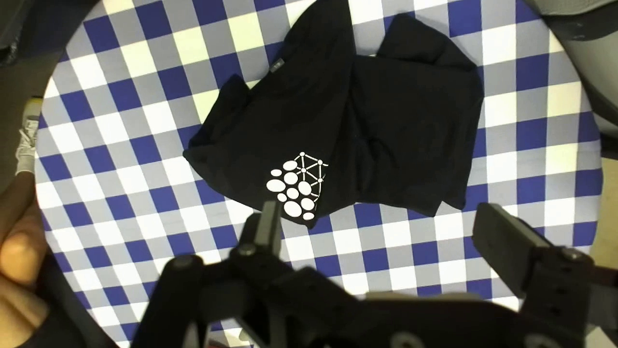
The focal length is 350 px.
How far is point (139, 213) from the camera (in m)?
0.602
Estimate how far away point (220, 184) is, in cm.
53.4
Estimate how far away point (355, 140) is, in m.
0.508
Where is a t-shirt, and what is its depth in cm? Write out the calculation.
Position in the image: (348, 131)
Edge pixels: (221, 88), (472, 148)
Apparent size = √((472 - 221)² + (148 - 88)²) = 258 px
Physical size ≈ 37.2 cm
Depth = focal length × physical size / apparent size = 350 × 37.2 / 258 = 50.5 cm
